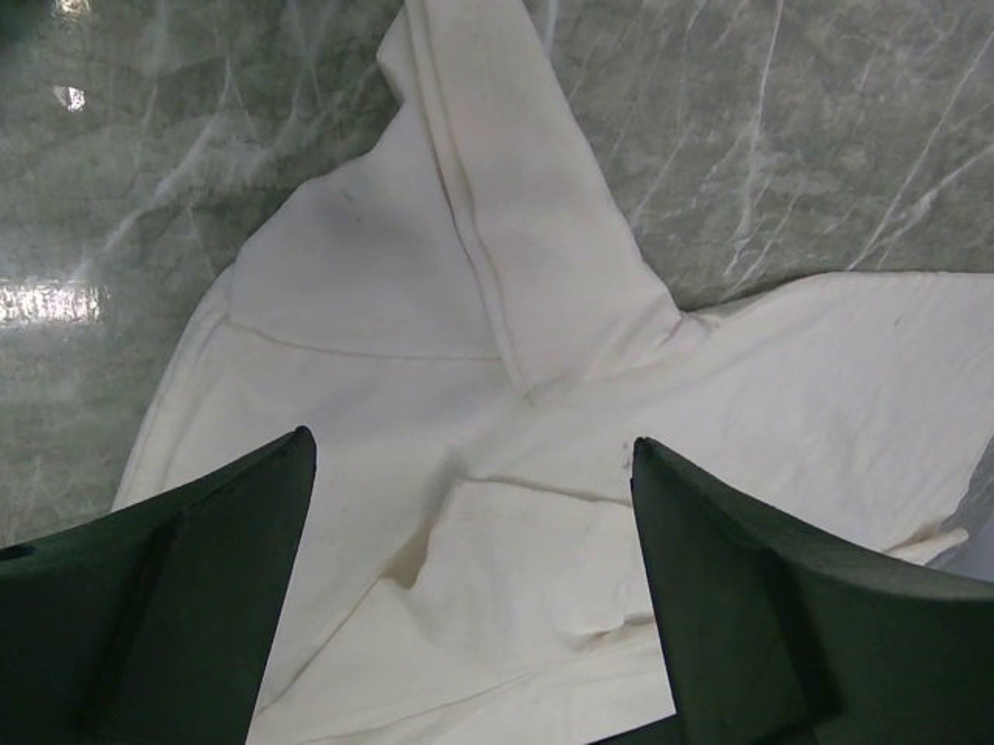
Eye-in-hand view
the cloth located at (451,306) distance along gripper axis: 9.7 cm
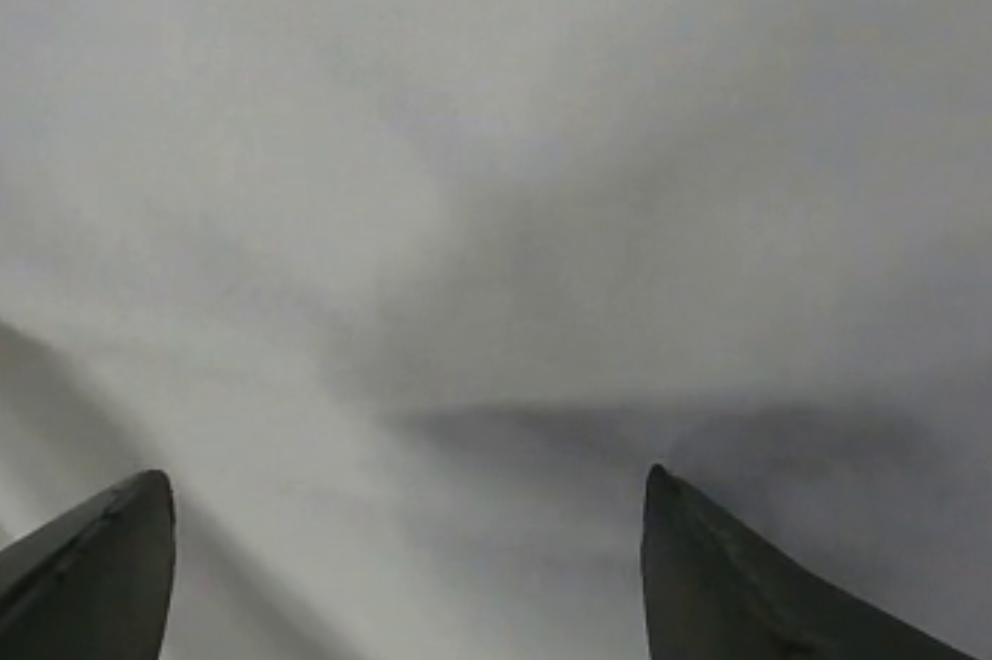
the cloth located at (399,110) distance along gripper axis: 4.8 cm
